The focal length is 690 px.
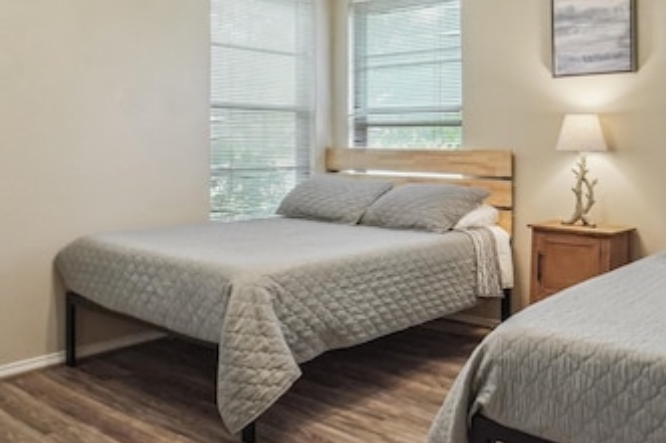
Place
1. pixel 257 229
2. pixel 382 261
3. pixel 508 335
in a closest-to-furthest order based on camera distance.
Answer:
pixel 508 335
pixel 382 261
pixel 257 229

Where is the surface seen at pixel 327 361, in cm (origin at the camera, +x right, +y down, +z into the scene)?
(-2, 70, 365)

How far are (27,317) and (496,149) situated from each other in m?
2.73

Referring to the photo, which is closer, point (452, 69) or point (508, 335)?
point (508, 335)

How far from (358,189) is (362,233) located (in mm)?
577

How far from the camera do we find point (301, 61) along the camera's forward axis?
4768 mm

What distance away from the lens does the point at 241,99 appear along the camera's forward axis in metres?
4.40

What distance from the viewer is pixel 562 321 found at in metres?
1.99

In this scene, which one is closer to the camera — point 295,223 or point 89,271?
point 89,271

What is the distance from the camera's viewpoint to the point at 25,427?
113 inches

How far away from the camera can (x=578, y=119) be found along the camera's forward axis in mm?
3633

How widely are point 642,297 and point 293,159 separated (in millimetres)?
2906

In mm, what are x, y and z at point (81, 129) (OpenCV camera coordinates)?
(-1312, -488, 3612)

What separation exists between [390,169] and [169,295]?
2.06 m

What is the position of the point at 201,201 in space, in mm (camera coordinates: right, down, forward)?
(-790, -131, 4212)

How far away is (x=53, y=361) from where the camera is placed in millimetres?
3631

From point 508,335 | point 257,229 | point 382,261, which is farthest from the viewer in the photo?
point 257,229

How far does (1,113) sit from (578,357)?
2805 millimetres

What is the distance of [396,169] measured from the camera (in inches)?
180

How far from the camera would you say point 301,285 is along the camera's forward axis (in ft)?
9.17

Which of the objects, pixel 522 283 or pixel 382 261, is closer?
pixel 382 261

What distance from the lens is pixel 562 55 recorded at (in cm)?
384

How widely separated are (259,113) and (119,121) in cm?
103
